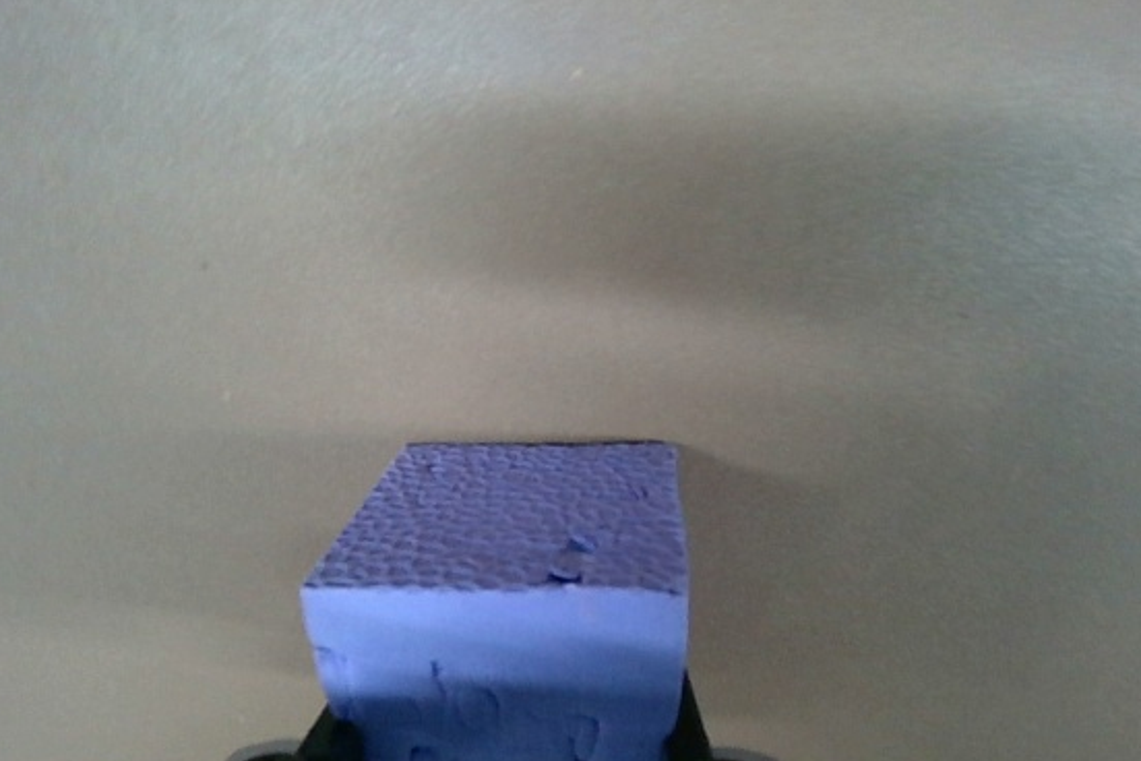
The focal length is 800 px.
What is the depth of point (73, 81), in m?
0.16
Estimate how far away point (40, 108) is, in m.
0.16
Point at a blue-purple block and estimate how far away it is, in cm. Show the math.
Pixel: (495, 609)
Edge pixels: (319, 668), (683, 668)
Size in the image = 683 − 319 = 364 px
Physical size ≈ 5.8 cm
Depth = focal length × physical size / size in the image = 800 × 5.8 / 364 = 12.7 cm
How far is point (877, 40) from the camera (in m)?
0.15
